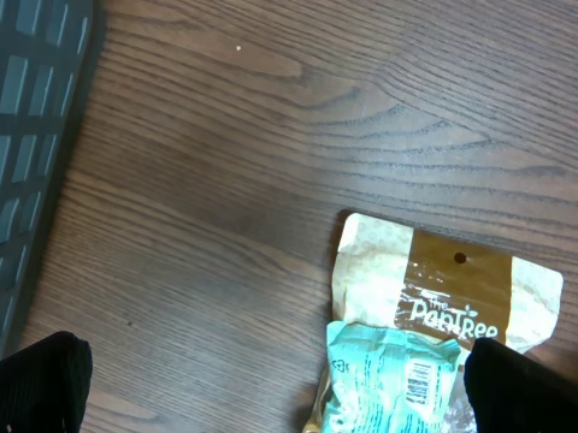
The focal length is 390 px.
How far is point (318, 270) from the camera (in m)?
0.278
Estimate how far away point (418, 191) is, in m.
0.265
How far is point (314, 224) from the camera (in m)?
0.273
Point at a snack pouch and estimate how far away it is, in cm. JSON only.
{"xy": [393, 371], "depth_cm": 23.5}
